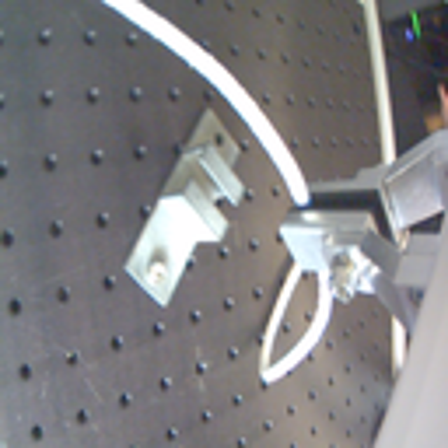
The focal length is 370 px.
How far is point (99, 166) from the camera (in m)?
0.185
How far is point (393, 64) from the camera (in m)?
0.384
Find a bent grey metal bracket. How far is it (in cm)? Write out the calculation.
Pixel: (187, 215)
Opposite edges: (163, 197), (226, 228)
Apparent size = √((226 − 163)² + (228 − 197)²) = 70 px
Physical size ≈ 3.6 cm
Distance = focal length × physical size / apparent size = 370 × 3.6 / 70 = 19.0 cm
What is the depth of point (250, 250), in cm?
24.4
